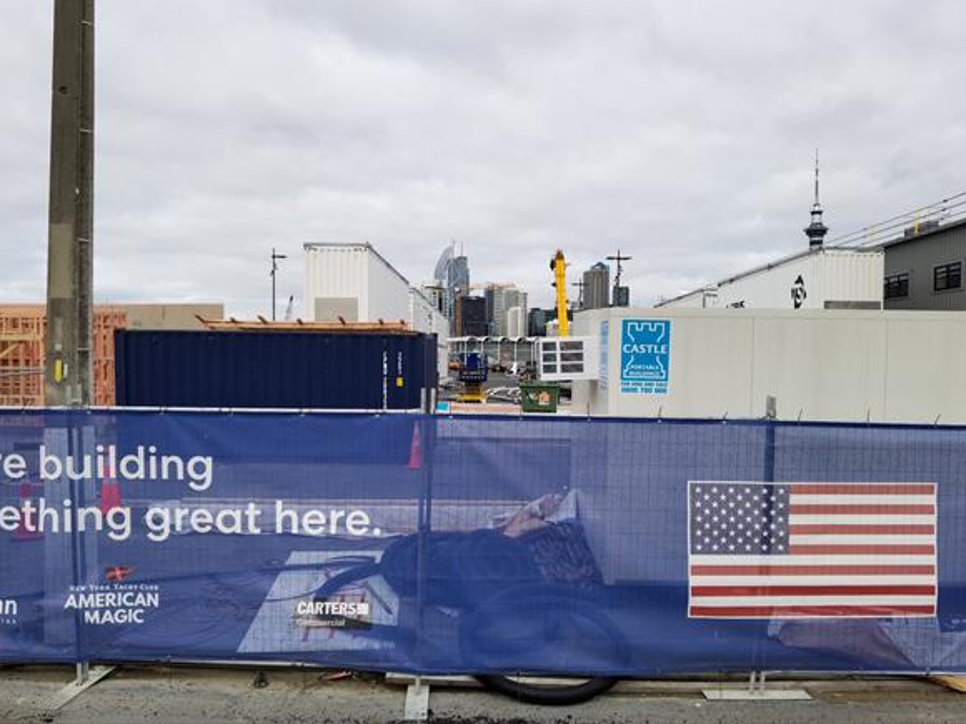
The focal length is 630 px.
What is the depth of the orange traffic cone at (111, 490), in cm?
438.3
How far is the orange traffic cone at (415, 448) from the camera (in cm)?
432.8
